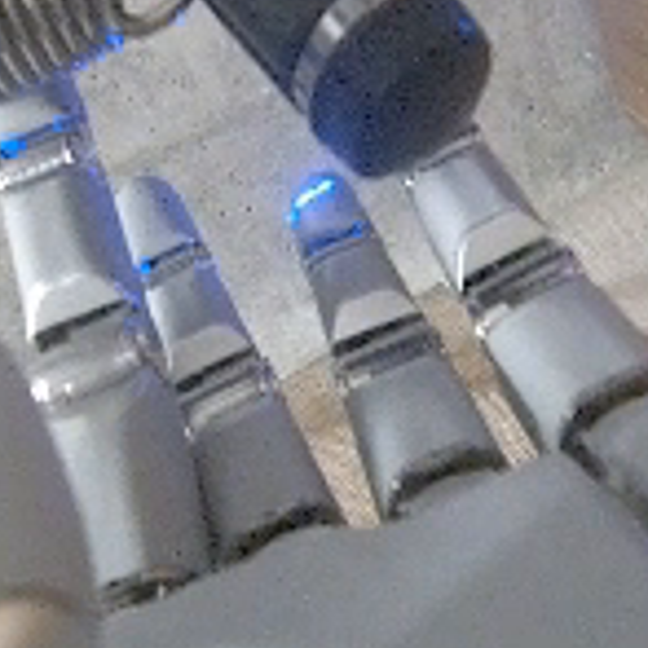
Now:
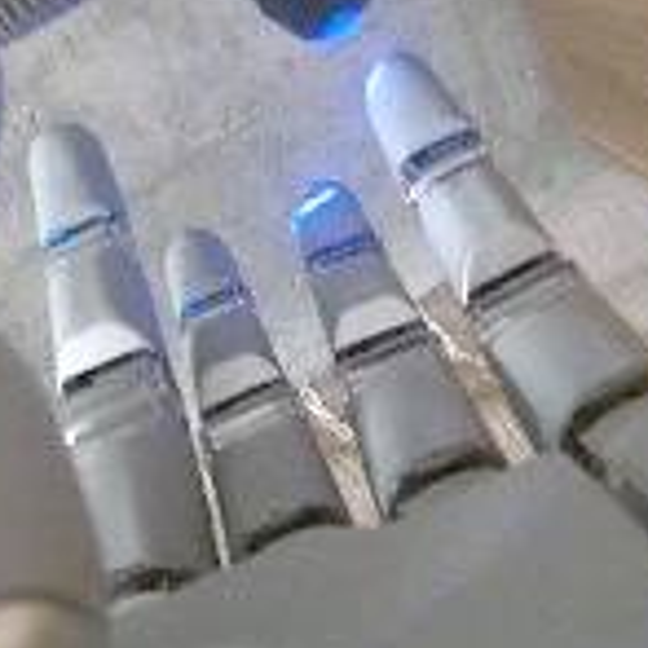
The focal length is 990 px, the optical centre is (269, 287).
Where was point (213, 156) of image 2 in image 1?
[265, 111]
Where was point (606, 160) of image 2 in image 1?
out of view
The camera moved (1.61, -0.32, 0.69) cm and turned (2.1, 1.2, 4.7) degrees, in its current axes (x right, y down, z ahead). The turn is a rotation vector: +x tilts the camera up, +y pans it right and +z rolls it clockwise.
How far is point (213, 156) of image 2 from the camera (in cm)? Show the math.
Same point in image 1: (265, 111)
Lens distortion: small, but non-square pixels can throw off triangulation
Estimated depth ≈ 80.6 cm
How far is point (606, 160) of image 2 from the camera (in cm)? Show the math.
Same point in image 1: out of view, so can't triangulate
Estimated depth ≈ 82.6 cm
